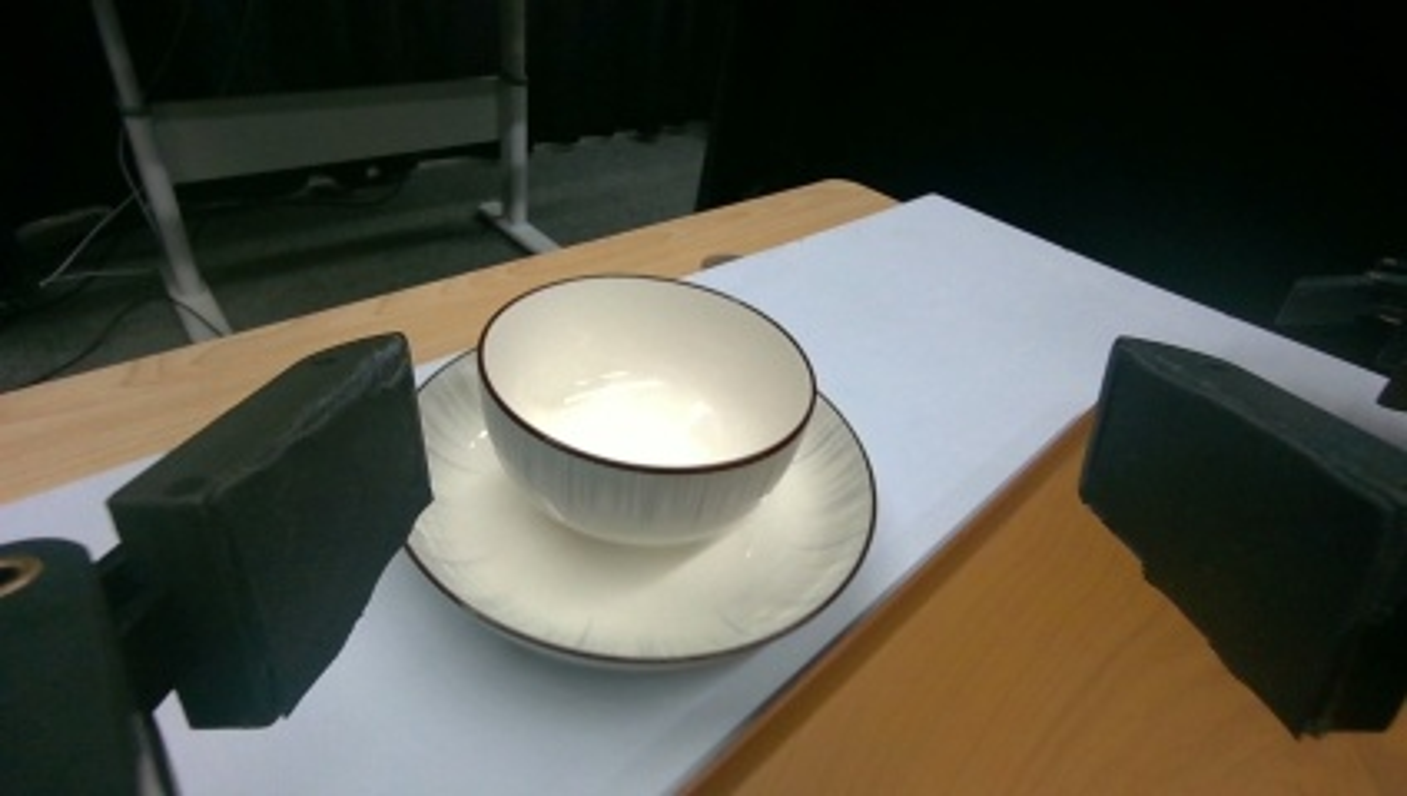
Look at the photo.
Input: I need to know which is nearer the camera, the saucer or the bowl.
Output: The saucer.
Input: Can you estimate how far the saucer @ (598, 601) is from the bowl @ (648, 383)?
Output: 106 mm.
Input: The bowl: how wide?
Output: 112 mm.
